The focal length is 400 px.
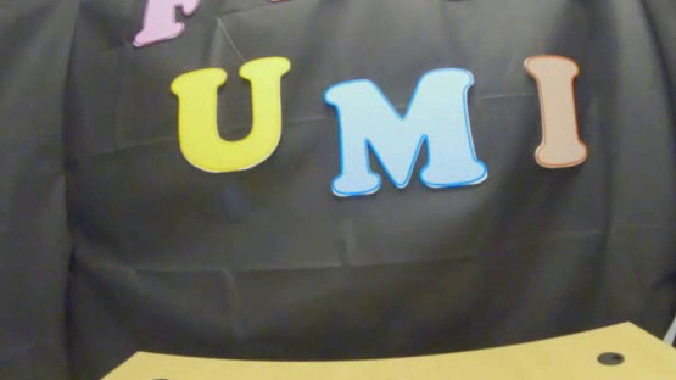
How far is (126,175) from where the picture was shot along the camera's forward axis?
0.884m

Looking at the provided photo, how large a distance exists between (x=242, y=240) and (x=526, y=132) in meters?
0.674

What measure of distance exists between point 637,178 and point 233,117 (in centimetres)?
94.4

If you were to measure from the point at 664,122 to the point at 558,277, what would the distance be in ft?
1.692

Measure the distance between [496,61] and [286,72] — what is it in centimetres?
47.3

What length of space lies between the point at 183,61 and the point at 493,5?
784 mm

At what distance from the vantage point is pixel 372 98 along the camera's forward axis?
80.5 cm

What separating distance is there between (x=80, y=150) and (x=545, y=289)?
123.5 centimetres

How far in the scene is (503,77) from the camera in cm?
77.9

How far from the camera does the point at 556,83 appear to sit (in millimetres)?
749

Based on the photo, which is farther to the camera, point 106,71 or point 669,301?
point 106,71

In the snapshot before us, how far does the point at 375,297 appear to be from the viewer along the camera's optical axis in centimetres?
78.1

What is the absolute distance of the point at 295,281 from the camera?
807mm

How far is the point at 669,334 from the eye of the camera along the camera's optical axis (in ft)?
1.991

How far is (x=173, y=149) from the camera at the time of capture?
0.873 metres

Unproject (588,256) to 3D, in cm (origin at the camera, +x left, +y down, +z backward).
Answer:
(-55.6, 16.1, -72.6)

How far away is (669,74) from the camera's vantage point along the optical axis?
672 millimetres

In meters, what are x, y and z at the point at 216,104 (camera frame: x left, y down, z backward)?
(0.284, -0.228, -0.857)

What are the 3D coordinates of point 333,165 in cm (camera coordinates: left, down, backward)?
(1.1, -6.0, -82.2)
